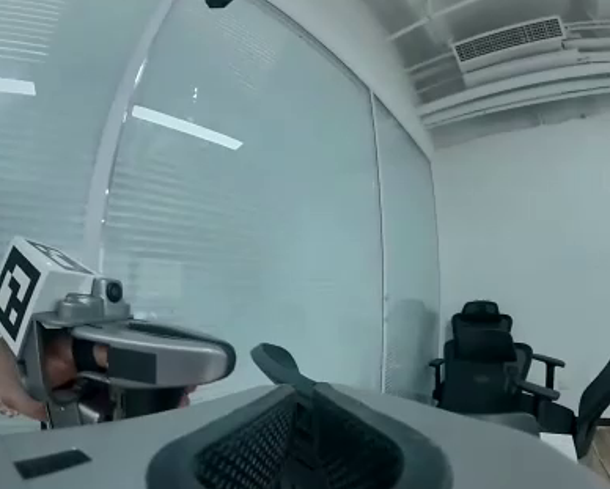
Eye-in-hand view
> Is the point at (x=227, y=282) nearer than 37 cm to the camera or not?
No
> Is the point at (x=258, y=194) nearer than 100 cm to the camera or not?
Yes
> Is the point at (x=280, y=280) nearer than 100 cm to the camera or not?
Yes
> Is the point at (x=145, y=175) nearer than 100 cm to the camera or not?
Yes
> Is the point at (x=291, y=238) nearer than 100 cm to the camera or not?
Yes
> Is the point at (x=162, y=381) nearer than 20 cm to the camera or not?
Yes
